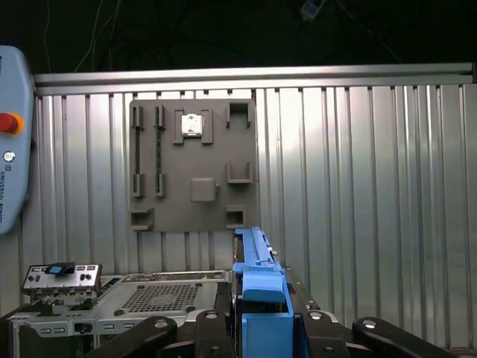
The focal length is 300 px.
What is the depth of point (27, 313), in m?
0.339
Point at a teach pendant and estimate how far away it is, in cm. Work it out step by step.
Position in the image: (11, 142)
Endpoints: (17, 48), (17, 218)
Apparent size = 218 − 48 = 170 px
Physical size ≈ 26.6 cm
Distance = focal length × physical size ÷ apparent size = 300 × 26.6 ÷ 170 = 46.9 cm
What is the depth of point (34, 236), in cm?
48.8
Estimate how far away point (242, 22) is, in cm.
132.9
